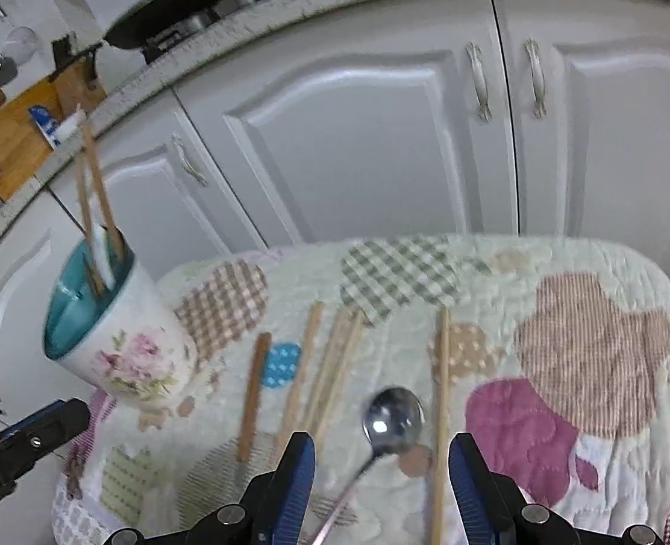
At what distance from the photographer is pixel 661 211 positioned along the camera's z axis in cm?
41.4

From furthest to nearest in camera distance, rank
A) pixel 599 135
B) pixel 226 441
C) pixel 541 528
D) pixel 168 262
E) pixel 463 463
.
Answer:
pixel 168 262 > pixel 599 135 > pixel 226 441 > pixel 463 463 > pixel 541 528

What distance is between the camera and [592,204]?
0.458 meters

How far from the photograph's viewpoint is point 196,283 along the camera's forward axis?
1.359ft

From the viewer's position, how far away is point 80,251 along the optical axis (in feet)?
0.976

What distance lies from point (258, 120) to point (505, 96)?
1.081ft

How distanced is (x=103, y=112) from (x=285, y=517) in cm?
63.9

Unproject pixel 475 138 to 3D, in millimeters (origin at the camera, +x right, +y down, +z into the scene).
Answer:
(179, -186, 450)

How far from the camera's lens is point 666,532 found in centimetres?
9.6

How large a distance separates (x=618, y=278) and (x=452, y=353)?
0.479ft

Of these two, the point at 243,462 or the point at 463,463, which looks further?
the point at 243,462

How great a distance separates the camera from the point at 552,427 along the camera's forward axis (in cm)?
17.2

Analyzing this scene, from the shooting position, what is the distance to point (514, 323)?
0.231 m

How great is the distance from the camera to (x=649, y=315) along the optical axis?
0.188 metres

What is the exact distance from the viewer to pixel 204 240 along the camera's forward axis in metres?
0.704

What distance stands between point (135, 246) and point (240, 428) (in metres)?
0.656

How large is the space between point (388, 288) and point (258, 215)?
39.9 centimetres

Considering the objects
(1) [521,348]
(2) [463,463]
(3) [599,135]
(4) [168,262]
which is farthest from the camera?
(4) [168,262]

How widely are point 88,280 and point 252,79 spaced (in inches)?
12.74

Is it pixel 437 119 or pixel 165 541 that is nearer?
pixel 165 541

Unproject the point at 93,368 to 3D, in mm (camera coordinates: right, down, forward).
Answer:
(-191, 62, 239)

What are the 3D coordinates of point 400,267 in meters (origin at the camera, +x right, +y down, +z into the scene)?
(0.054, -0.005, 0.307)

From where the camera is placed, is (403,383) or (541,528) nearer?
(541,528)
